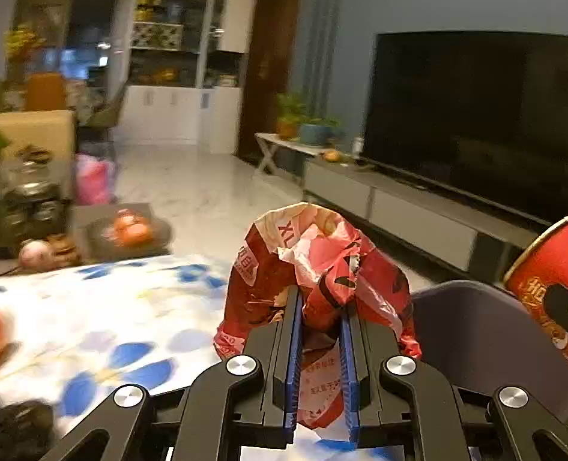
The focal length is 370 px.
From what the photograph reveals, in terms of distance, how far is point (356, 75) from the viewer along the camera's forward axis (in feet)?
8.10

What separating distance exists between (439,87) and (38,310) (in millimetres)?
1905

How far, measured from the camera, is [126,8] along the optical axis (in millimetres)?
3822

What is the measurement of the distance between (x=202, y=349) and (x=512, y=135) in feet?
5.22

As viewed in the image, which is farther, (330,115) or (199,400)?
(330,115)

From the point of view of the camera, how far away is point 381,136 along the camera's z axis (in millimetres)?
2099

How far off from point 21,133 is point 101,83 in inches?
116.66

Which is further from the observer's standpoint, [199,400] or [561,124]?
[561,124]

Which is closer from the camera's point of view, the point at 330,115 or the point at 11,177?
the point at 11,177

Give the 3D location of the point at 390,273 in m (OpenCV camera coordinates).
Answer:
(0.039, 0.016, 0.131)

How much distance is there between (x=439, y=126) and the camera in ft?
5.64

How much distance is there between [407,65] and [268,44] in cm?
238.1

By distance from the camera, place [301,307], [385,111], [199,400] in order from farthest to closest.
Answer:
[385,111] → [301,307] → [199,400]

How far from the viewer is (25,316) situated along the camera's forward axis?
318 millimetres

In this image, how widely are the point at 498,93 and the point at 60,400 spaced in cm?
179.2

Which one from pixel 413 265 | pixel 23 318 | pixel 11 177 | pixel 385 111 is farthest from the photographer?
pixel 385 111

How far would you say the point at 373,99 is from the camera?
2112 mm

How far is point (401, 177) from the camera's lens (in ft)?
6.67

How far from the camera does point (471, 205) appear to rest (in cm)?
164.9

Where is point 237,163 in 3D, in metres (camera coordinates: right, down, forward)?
(-0.511, -0.717, 3.916)

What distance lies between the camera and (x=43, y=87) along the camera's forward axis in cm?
233.2

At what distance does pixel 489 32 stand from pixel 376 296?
180.1 centimetres

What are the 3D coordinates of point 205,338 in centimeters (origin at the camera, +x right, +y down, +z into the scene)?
(-7.1, 9.6, 31.1)
